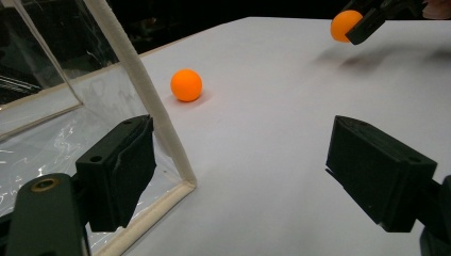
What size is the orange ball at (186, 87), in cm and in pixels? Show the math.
Actual span: about 4.0 cm
Edge pixels: (186, 68), (186, 100)
Span in pixels = 100 - 68 = 32 px
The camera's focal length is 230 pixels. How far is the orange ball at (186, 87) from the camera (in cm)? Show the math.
Depth = focal length * actual span / span in pixels = 230 * 4.0 / 32 = 28.8 cm
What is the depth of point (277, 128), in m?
0.23
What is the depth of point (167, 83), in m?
0.35
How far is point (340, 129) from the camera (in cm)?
8.8
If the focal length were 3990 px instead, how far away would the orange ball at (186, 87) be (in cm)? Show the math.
Depth = focal length * actual span / span in pixels = 3990 * 4.0 / 32 = 498.8 cm
